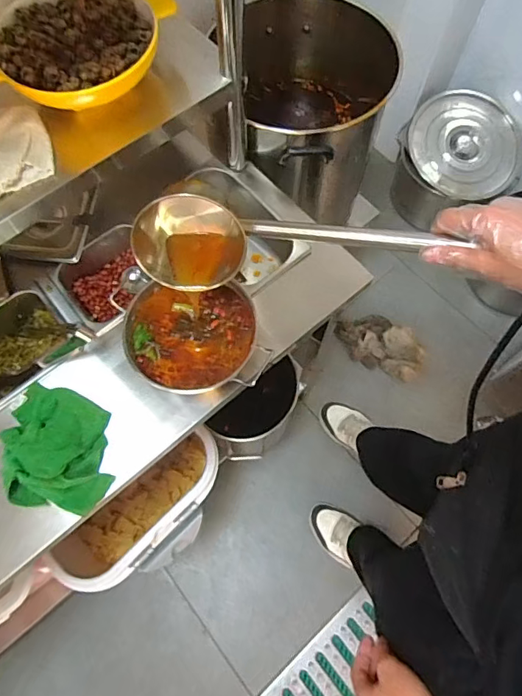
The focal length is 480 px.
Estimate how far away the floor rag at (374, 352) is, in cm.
151.3
